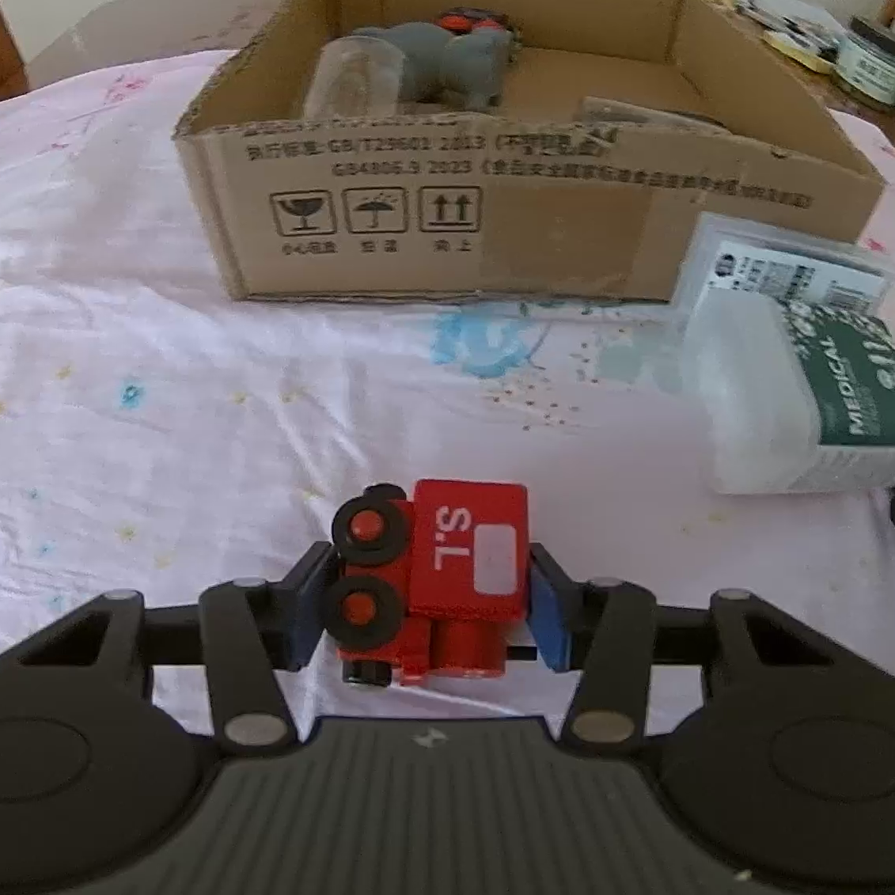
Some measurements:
**Can you tell whether the red toy train is broader than 1 inch? True or false?**
True.

**How far is the cardboard box at (x=521, y=200) away from the grey plush animal at (x=442, y=61)? Give it in inches. Just the number.**
5.0

**Does the red toy train or the grey plush animal sit farther from the camera?**
grey plush animal

